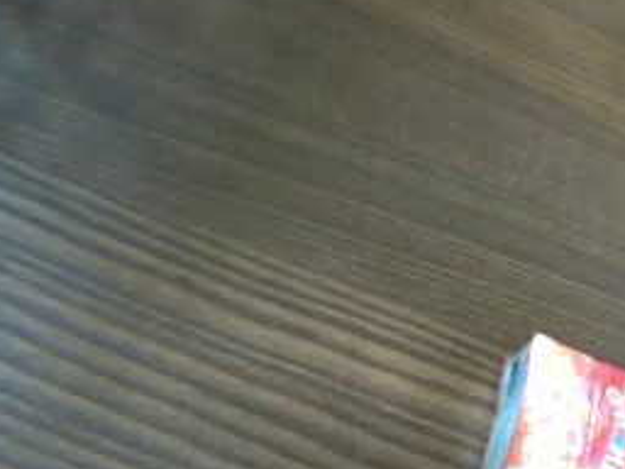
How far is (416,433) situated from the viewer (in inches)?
9.68

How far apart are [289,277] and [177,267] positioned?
0.112ft

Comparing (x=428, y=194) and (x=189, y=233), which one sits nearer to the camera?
(x=189, y=233)

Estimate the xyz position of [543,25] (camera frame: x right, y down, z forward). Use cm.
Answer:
(10.1, -9.3, 34.3)

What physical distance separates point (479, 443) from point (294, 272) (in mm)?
82

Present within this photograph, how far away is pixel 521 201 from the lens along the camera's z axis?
0.296 meters

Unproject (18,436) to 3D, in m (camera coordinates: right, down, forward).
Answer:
(-0.076, 0.054, 0.228)

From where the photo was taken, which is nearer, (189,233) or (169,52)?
(189,233)

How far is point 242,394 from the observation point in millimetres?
243

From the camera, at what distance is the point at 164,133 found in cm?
28.0

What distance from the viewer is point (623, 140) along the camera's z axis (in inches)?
12.67

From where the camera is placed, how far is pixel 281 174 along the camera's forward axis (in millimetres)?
281

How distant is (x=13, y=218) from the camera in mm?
256

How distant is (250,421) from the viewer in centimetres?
23.9

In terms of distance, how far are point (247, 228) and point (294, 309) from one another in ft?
0.102

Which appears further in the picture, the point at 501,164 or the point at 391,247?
the point at 501,164

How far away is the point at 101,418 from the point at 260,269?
6.4cm

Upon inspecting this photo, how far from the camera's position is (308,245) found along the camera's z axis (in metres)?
0.270

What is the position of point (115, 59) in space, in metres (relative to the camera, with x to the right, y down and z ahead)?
(-0.063, -0.058, 0.290)

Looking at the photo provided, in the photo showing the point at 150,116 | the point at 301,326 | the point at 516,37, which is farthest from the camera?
the point at 516,37

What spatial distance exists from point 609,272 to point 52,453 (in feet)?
0.643

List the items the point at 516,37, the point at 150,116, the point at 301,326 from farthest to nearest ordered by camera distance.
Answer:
the point at 516,37 → the point at 150,116 → the point at 301,326

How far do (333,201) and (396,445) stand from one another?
3.42 inches
